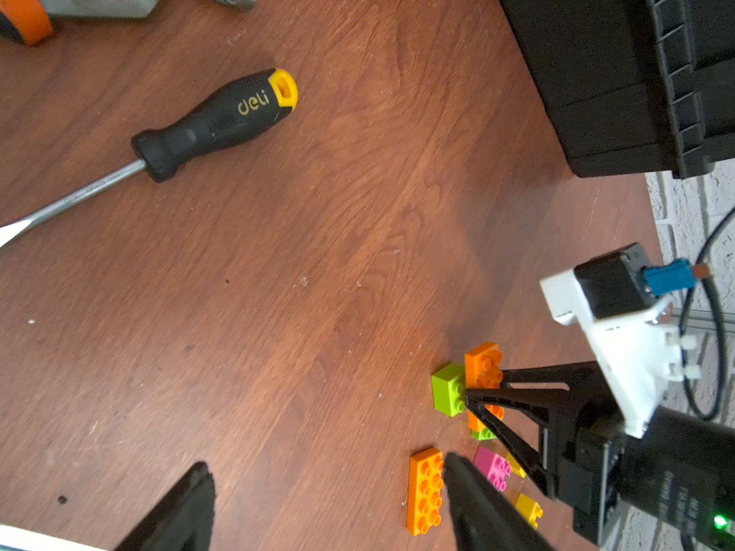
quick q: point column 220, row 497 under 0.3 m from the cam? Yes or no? Yes
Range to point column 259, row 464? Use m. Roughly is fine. 0.20 m
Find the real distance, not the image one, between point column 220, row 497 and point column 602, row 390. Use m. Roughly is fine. 0.25 m
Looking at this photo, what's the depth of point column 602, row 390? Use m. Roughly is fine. 0.23 m
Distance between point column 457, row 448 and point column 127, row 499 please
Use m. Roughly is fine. 0.28 m
